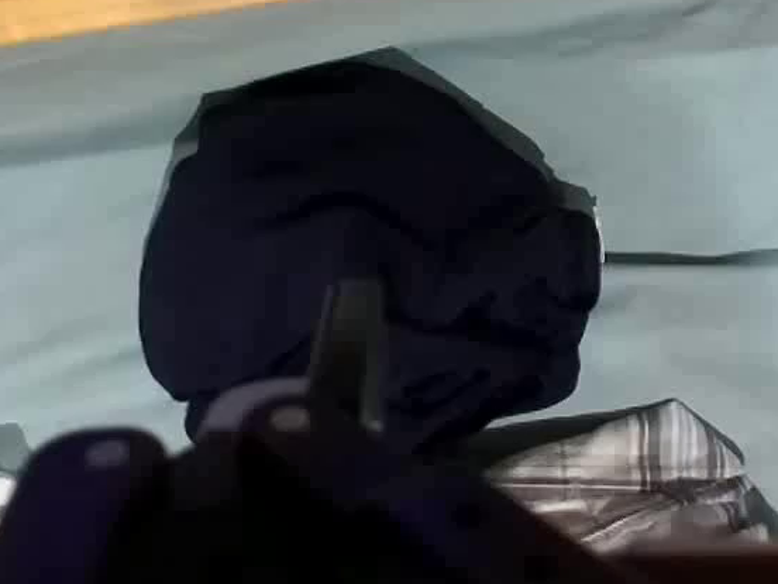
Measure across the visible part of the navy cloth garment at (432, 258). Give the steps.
Physical size ≈ 24.8 cm
Edges: (148, 237), (598, 271)
Size in pixels = √((598 − 148)² + (271 − 237)²) = 451 px
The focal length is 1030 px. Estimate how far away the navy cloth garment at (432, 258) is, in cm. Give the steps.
Depth = focal length × physical size ÷ size in pixels = 1030 × 24.8 ÷ 451 = 56.6 cm
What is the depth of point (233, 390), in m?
0.561
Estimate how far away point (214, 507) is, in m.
0.111
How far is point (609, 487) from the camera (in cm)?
63.1
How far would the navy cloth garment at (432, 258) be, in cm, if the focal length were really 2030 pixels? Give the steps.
Depth = focal length × physical size ÷ size in pixels = 2030 × 24.8 ÷ 451 = 111.6 cm
